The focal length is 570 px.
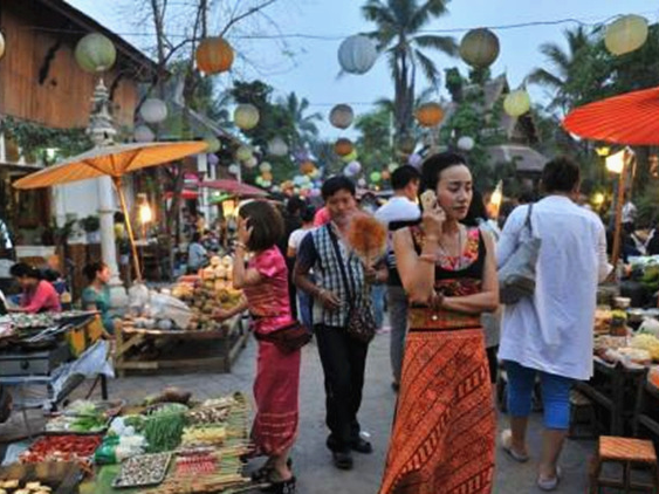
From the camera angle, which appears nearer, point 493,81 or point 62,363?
point 62,363

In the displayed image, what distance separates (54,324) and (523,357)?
364 cm

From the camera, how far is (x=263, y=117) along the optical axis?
3439 cm

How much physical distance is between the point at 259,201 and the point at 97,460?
1962mm

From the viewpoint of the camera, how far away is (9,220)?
449 inches

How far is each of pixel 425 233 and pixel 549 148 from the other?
33.1 meters

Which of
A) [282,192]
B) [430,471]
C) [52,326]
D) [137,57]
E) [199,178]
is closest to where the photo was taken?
[430,471]

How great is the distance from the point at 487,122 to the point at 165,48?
16.4 metres

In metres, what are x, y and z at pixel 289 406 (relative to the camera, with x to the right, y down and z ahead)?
(-0.27, 1.07, 3.81)

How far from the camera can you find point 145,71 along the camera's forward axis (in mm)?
16492

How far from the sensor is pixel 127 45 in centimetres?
1414

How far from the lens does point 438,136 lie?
26722 mm

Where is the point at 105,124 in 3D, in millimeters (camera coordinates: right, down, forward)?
(-3782, -2068, 9441)

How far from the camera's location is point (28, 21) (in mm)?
11582

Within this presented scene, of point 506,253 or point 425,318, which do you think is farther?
point 506,253

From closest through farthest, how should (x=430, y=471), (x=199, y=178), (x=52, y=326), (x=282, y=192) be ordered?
1. (x=430, y=471)
2. (x=52, y=326)
3. (x=199, y=178)
4. (x=282, y=192)

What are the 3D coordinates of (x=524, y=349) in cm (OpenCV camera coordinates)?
(128, 67, 379)

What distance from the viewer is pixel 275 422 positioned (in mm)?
3777

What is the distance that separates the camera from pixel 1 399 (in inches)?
137

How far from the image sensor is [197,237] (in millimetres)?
15763

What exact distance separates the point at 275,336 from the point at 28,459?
5.69ft

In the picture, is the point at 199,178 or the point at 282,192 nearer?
the point at 199,178

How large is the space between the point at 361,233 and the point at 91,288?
4255 millimetres
